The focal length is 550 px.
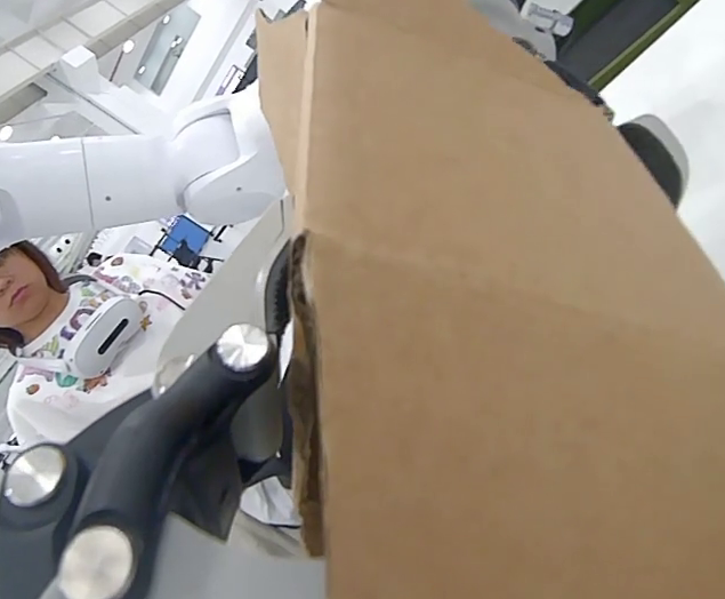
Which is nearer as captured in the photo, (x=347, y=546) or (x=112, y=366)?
(x=347, y=546)

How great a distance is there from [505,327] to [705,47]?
464mm

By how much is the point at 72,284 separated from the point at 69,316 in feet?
0.248

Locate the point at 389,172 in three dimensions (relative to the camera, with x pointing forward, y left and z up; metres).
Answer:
(0.076, -0.004, 0.018)

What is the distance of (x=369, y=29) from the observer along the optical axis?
0.339ft

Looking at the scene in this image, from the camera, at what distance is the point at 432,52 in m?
0.103

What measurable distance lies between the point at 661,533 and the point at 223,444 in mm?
57

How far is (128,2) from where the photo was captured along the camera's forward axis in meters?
4.990

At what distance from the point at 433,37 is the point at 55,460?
10.0 centimetres

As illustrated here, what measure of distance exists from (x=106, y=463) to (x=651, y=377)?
2.86 inches

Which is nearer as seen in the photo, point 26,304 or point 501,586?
point 501,586

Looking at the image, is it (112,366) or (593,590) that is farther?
(112,366)

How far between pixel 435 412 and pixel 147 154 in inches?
19.76

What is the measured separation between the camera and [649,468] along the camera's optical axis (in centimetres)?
7.3

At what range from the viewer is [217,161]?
49.1 centimetres

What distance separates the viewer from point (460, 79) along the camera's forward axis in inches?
3.86

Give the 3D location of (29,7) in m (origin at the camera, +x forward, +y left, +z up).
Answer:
(4.500, 3.180, 2.722)

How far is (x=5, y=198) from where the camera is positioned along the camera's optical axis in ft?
1.497

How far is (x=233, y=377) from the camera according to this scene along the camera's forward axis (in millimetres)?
80

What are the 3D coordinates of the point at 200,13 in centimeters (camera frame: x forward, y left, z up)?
(499.7, 165.1, 288.8)

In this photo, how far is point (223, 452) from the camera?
3.20 inches
